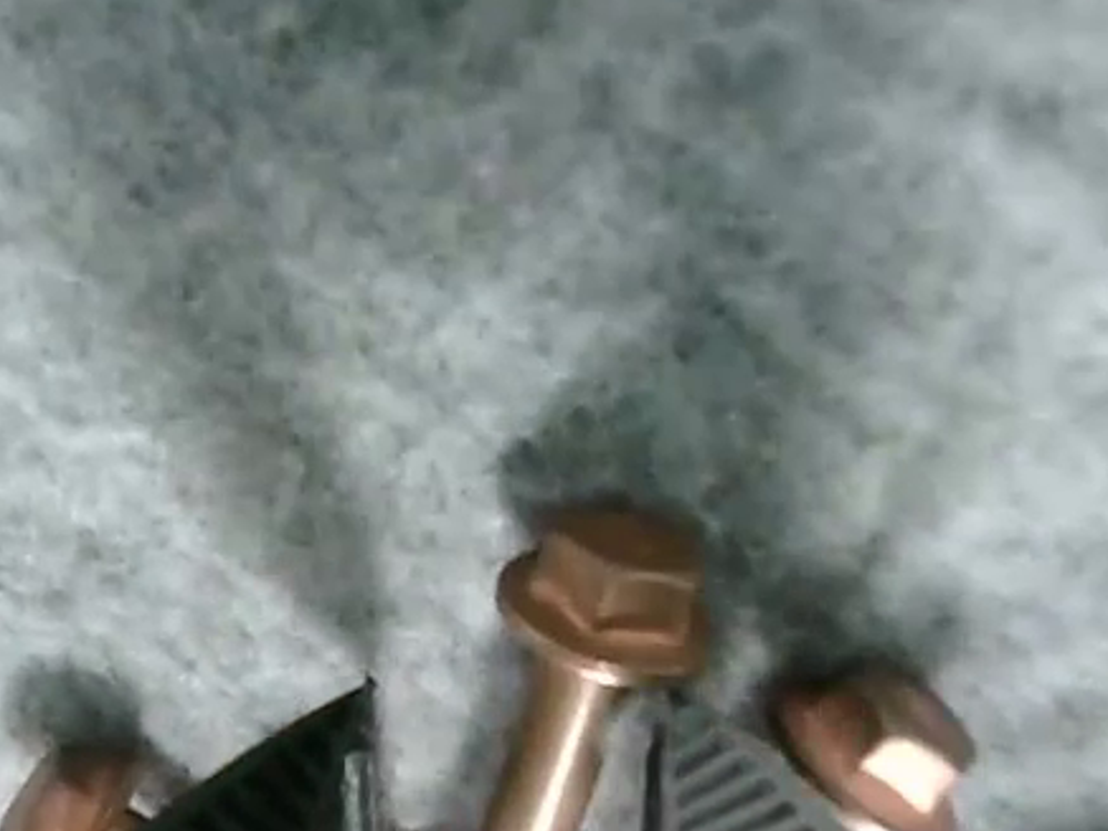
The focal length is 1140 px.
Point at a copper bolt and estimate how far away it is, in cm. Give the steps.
Location: (876, 738)
Edge pixels: (832, 799), (944, 707)
Size in the image = √((944 - 832)² + (799 - 707)²) = 145 px
Physical size ≈ 1.4 cm
Distance from the camera = focal length · physical size / size in the image = 1140 · 1.4 / 145 = 11.0 cm
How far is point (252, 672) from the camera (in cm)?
12.7
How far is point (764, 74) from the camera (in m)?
0.09
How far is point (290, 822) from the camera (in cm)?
10.8
